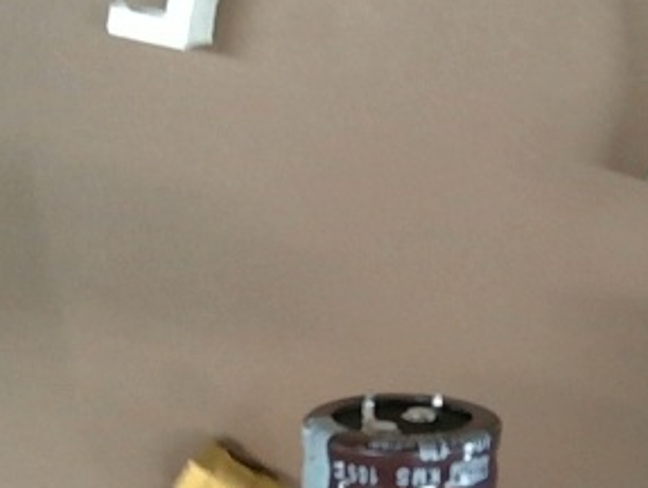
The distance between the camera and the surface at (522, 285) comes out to 0.30m.
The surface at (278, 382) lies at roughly 0.33m from the camera.
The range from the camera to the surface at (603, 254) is 0.29m.
